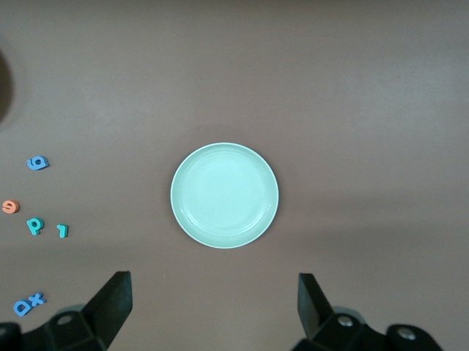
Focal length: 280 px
true width of the green plate:
0.20 m
camera range to the green plate:
0.54 m
